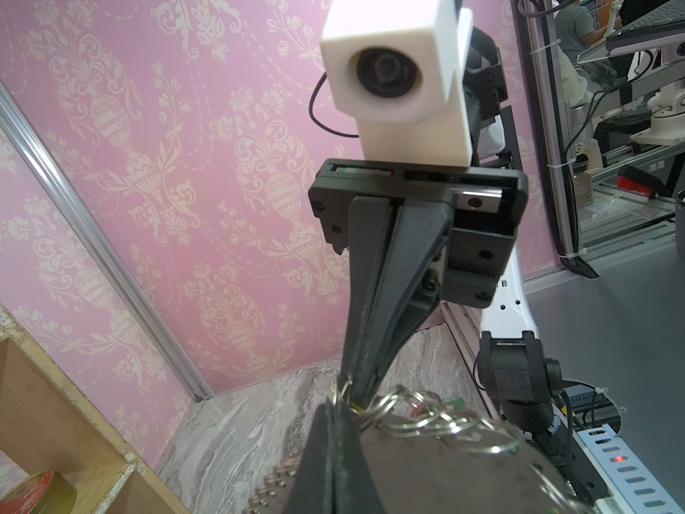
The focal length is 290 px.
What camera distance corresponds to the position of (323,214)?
0.160m

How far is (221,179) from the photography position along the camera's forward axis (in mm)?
636

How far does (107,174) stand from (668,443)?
1.034m

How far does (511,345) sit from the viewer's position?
0.367 meters

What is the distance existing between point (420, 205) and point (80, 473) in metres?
0.552

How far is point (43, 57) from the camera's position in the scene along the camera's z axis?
21.81 inches

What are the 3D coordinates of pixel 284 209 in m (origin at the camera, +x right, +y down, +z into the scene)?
(-0.135, -0.103, 0.659)

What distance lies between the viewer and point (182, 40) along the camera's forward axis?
538 millimetres

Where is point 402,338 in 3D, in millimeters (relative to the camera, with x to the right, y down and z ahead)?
(29, 37, 142)

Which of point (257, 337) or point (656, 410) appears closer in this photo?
point (656, 410)

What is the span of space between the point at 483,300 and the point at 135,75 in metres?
0.736

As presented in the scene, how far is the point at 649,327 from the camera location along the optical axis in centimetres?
47.6

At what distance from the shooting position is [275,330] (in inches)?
30.73

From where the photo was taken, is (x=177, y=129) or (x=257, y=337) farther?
(x=257, y=337)

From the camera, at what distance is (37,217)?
0.589m

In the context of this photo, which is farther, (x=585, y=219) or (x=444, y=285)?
(x=585, y=219)

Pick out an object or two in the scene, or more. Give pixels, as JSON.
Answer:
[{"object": "grey band", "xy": [438, 467]}]

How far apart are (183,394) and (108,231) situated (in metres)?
0.457
